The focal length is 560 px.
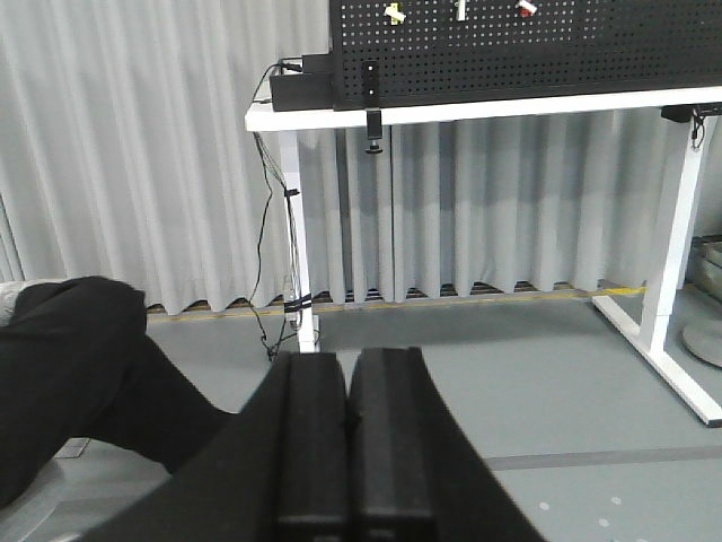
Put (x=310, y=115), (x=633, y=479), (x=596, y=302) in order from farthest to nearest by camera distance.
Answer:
(x=596, y=302) > (x=633, y=479) > (x=310, y=115)

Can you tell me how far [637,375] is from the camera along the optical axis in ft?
5.366

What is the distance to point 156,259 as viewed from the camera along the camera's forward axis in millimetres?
1958

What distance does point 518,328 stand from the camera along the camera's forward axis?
1909 mm

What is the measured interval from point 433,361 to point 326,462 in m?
1.695

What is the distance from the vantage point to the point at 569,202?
1.984 m

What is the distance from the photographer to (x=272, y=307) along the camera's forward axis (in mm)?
2090

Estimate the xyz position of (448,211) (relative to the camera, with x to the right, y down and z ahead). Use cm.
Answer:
(34.9, -12.0, 197.6)

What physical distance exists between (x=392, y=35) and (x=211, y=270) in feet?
3.868

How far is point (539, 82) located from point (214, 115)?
42.67 inches

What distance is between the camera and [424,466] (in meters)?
0.079

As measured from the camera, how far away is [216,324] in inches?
79.69

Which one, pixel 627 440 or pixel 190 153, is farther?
pixel 190 153

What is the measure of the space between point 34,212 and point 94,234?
19.6 cm

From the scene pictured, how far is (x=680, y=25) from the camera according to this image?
110.2 cm

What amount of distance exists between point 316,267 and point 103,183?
773mm

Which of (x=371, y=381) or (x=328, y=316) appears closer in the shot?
(x=371, y=381)

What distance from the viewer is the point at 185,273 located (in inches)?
81.03

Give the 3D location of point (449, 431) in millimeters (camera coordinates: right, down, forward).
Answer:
(16, 29, 88)

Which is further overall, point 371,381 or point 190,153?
point 190,153

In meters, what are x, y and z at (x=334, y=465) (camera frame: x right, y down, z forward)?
(-0.002, 0.032, 0.082)

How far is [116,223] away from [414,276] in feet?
3.524

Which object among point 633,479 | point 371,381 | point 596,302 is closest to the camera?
point 371,381
